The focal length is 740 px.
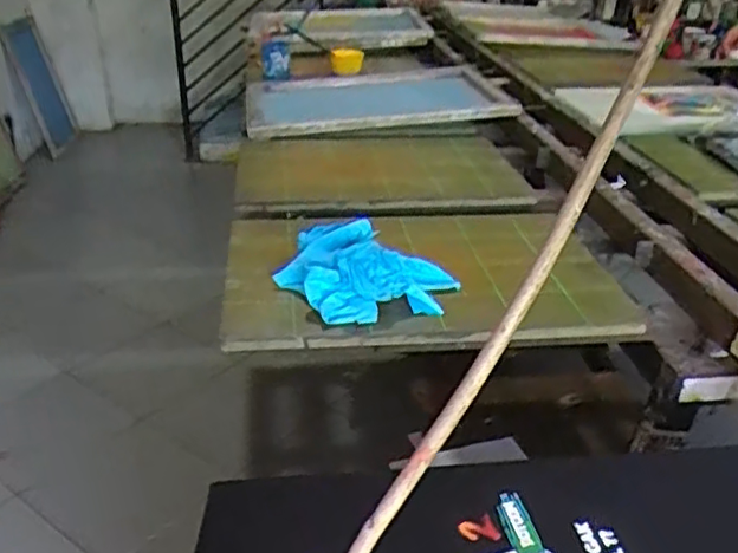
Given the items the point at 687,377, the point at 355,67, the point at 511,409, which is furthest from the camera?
the point at 355,67

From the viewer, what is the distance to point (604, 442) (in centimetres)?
209.4

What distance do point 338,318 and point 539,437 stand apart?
121.3 cm

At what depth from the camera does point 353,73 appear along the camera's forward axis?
87.89 inches

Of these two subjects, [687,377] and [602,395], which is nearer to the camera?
[687,377]

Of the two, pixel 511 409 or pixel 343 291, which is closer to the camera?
pixel 343 291

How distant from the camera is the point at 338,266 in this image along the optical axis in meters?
1.012

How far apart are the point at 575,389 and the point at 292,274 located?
1.161 m

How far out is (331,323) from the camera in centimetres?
99.6

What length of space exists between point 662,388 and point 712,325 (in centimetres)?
13.1

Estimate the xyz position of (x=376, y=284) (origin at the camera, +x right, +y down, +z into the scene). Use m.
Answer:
(0.011, 0.011, 1.006)

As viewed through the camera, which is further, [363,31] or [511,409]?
[363,31]

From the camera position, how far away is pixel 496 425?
193.6 cm

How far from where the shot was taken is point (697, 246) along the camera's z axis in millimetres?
1240

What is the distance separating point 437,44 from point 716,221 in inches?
52.77

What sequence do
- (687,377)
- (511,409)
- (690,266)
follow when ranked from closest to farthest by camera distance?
1. (687,377)
2. (690,266)
3. (511,409)

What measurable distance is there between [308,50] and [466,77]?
0.553 metres

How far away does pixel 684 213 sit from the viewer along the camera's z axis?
1.266 m

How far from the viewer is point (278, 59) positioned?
209.4cm

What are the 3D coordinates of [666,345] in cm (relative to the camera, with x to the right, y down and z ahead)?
(42.4, 9.9, 104.8)

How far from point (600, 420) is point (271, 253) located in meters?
1.234

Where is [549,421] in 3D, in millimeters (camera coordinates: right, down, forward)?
(490, 394, 2002)

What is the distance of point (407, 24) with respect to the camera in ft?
7.634
